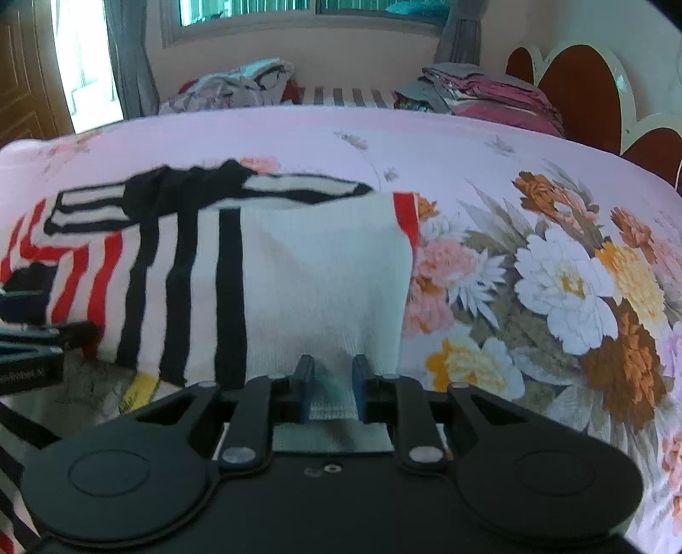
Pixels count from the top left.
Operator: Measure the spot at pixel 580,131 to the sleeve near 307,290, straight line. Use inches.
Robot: 53.4 inches.
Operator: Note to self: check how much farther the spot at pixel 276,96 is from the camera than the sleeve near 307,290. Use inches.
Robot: 38.8 inches.
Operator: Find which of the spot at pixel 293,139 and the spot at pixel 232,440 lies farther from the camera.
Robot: The spot at pixel 293,139.
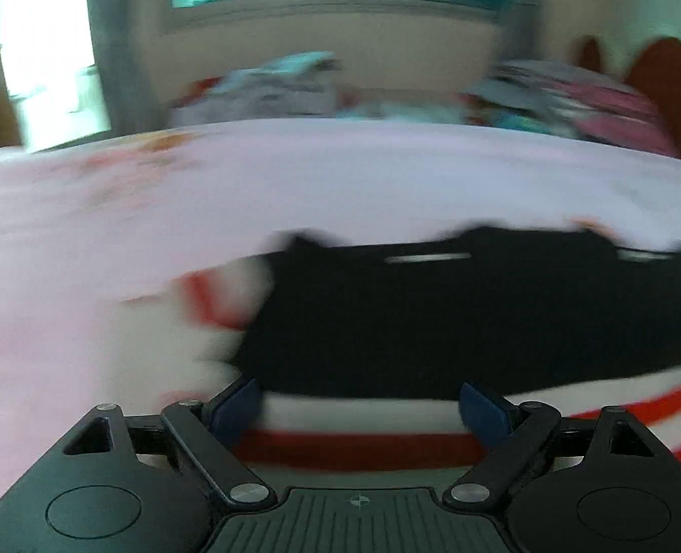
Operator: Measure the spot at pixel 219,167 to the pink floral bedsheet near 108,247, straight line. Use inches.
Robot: 5.0 inches.
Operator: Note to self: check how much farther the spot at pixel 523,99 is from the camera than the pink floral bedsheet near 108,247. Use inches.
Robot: 30.1 inches.
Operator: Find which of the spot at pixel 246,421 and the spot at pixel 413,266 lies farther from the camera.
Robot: The spot at pixel 413,266.
